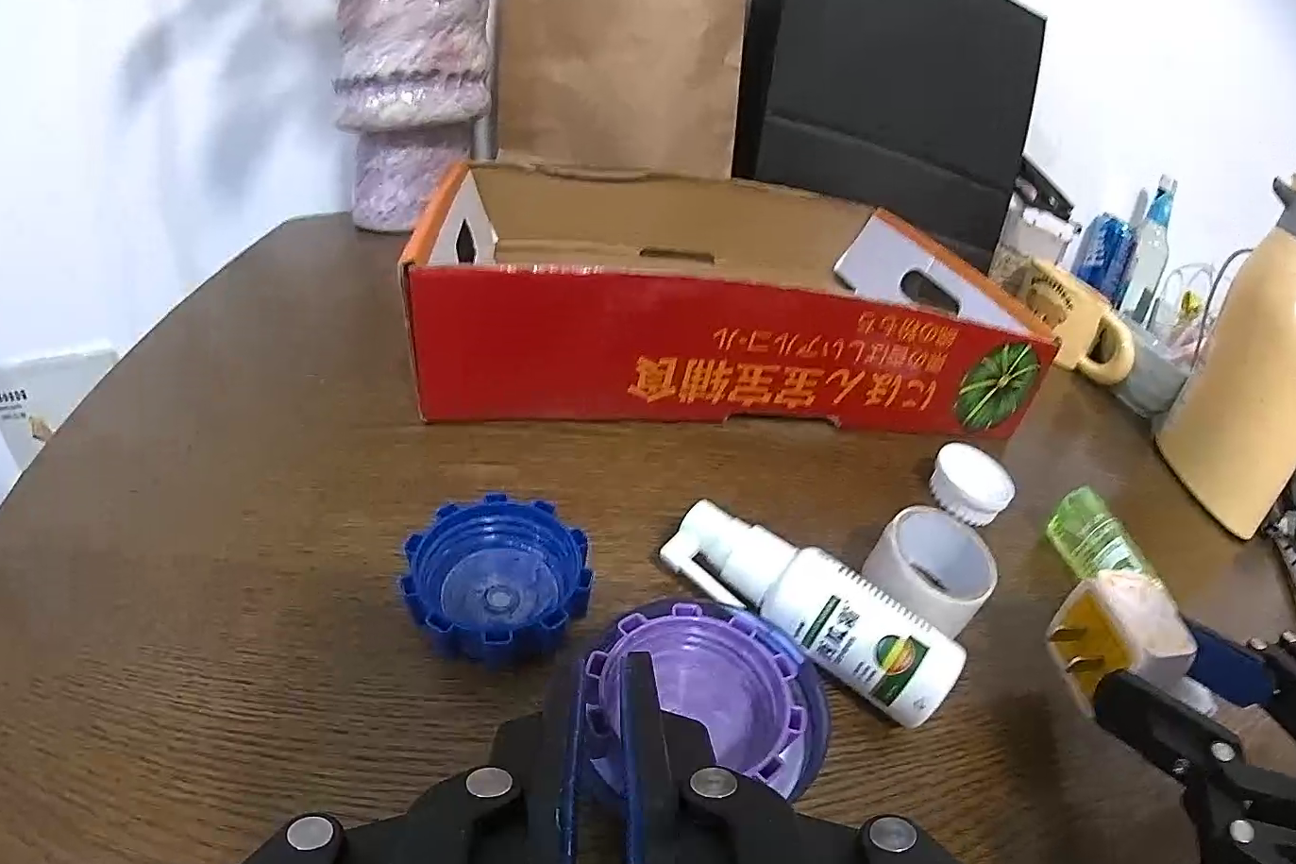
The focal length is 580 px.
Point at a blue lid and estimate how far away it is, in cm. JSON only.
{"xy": [497, 581], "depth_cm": 16.6}
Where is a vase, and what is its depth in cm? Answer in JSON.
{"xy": [424, 87], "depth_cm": 32.6}
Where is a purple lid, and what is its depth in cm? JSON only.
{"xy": [717, 675], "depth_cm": 14.2}
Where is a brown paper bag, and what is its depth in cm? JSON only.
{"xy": [617, 44], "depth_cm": 35.1}
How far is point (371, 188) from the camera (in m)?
0.391
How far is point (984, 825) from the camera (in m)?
0.126
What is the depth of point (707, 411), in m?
0.244
